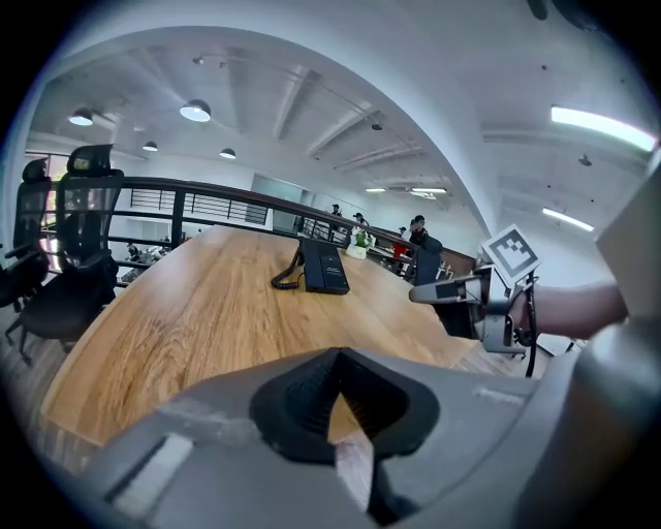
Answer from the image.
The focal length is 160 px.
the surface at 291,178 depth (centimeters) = 549
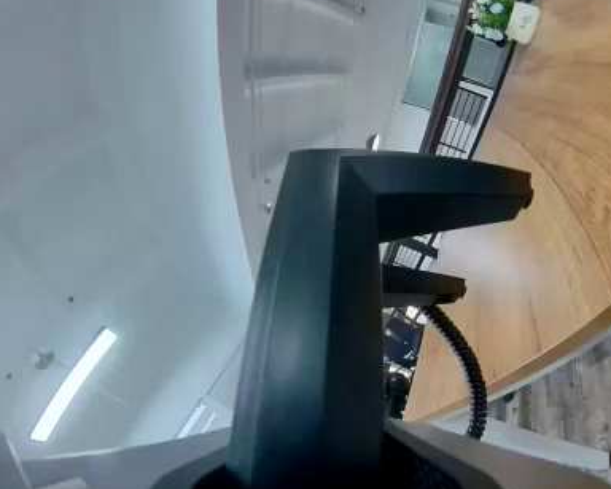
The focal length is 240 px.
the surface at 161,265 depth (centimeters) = 273
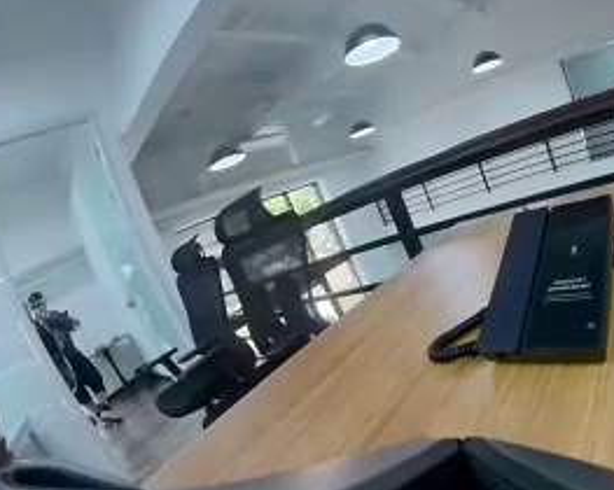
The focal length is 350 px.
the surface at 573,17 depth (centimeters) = 397
